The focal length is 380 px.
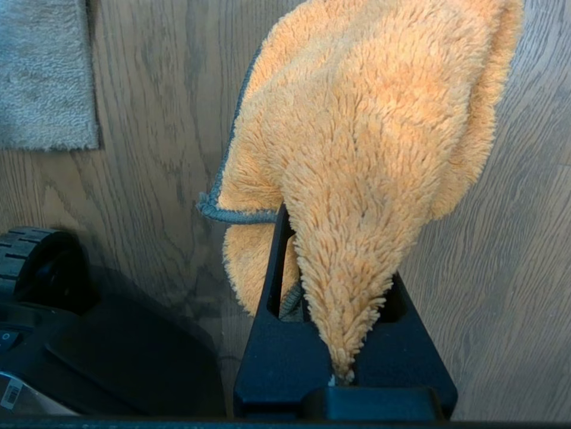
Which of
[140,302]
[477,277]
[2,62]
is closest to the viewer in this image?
[2,62]

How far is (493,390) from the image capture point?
0.595 metres

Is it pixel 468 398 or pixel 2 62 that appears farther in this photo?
pixel 468 398

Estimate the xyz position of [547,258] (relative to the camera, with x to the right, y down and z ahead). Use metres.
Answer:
(0.346, 0.058, 0.493)

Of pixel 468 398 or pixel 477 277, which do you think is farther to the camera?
pixel 468 398

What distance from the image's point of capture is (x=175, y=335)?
21.20 inches

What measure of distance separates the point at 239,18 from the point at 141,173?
8.57 inches

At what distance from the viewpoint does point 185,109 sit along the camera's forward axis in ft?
1.451

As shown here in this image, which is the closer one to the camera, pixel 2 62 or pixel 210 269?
pixel 2 62

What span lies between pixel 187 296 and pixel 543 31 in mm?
536

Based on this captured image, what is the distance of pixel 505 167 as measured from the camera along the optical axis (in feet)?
1.457

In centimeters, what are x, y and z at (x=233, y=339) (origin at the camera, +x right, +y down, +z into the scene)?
(-7.8, 18.4, 56.7)

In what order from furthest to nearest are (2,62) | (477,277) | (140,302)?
(140,302)
(477,277)
(2,62)

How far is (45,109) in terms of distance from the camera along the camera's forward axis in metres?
0.430

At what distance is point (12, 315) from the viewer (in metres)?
0.389

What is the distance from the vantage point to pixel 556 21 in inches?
14.92

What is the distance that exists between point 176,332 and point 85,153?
27.2cm

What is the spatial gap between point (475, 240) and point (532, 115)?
162 millimetres

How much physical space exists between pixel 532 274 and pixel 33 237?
2.080ft

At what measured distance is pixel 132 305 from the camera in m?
0.517

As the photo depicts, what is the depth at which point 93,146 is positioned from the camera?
454 millimetres

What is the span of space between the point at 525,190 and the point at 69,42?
0.546 m

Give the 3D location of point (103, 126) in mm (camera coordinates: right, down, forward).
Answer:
(-218, -105, 456)
